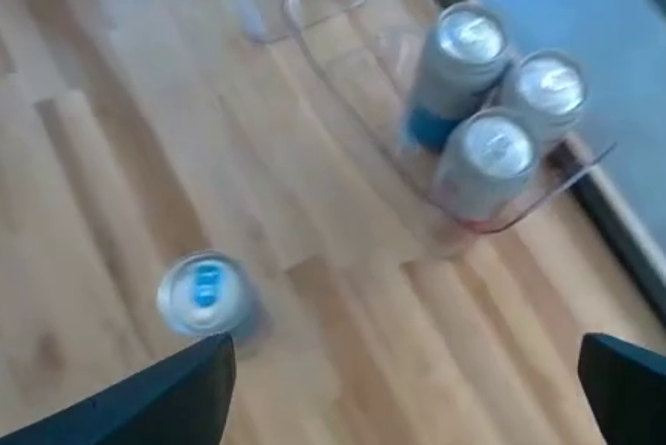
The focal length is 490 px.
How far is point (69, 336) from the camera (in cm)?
39.8
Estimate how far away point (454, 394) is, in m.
0.414
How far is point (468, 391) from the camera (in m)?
0.416
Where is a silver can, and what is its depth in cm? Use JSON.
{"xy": [545, 87], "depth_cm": 35.5}
